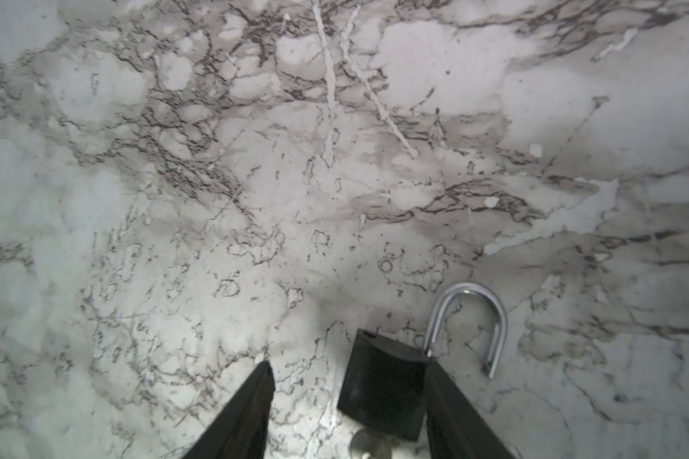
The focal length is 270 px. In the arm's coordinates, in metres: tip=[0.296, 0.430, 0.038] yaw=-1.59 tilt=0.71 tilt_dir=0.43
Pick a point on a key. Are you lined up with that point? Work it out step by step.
Key: at (368, 449)
Where the gripper would land if lowered vertically: (355, 369)
Gap right in the image: about 0.001 m
Gap up in the image: about -0.032 m
Image right, in the arm's axes = (cos(yaw), sin(yaw)) = (cos(-1.59), sin(-1.59)) = (-0.019, -1.000)
Image up, in the arm's axes = (-sin(yaw), cos(yaw)) = (1.000, -0.019)
Move = gap right * image right + gap up * image up = 0.001 * (-0.019, -1.000) + (-0.032) * (1.000, -0.019) = (-0.032, 0.000) m
Goal = tip + move = (0.296, 0.430) + (-0.032, 0.000) = (0.264, 0.430) m
Distance to move = sqrt((-0.032)^2 + 0.000^2) = 0.032 m
Lined up (within 0.02 m)? 0.032 >= 0.02, so no
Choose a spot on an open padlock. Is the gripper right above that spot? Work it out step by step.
Open padlock: at (383, 386)
Where the gripper would land if lowered vertically: (355, 369)
Gap right in the image: about 0.010 m
Gap up in the image: about -0.004 m
Image right, in the arm's axes = (cos(yaw), sin(yaw)) = (cos(-1.59), sin(-1.59)) = (-0.019, -1.000)
Image up, in the arm's axes = (-sin(yaw), cos(yaw)) = (1.000, -0.019)
Move = gap right * image right + gap up * image up = 0.010 * (-0.019, -1.000) + (-0.004) * (1.000, -0.019) = (-0.004, -0.010) m
Goal = tip + move = (0.296, 0.430) + (-0.004, -0.010) = (0.292, 0.420) m
Distance to move = sqrt((-0.004)^2 + (-0.010)^2) = 0.011 m
Lined up (within 0.02 m)? 0.011 < 0.02, so yes
